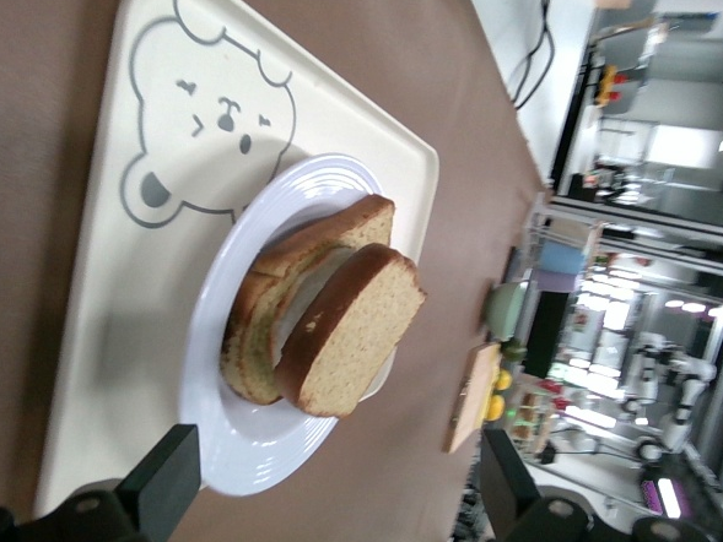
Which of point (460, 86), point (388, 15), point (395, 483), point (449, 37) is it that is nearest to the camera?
point (388, 15)

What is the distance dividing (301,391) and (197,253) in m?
0.09

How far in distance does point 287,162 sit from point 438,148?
0.28 meters

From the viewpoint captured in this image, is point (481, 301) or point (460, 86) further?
point (481, 301)

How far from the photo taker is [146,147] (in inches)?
8.27

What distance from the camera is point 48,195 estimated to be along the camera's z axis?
0.18m

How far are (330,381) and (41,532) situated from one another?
18.1cm

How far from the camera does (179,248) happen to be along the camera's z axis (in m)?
0.24

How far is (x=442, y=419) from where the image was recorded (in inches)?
36.48

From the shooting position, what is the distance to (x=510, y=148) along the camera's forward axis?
839mm

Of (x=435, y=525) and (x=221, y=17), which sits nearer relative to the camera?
(x=221, y=17)

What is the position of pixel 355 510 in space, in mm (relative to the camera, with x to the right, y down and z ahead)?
(-8, 303, 596)

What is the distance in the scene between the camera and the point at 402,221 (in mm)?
484

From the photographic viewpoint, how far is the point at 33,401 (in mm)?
196

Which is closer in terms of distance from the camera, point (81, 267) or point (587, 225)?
point (81, 267)

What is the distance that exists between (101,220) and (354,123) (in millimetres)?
208

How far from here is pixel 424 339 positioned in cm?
67.3

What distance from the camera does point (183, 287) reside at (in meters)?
0.25

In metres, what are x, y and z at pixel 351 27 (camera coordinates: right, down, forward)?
(-0.007, -0.167, 0.325)

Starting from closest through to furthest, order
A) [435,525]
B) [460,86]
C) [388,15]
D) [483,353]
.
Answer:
[388,15] < [460,86] < [483,353] < [435,525]

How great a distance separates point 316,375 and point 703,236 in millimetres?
1362

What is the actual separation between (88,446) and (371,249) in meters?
0.17

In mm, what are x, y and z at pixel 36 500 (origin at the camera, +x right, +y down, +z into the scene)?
(-139, 99, 205)
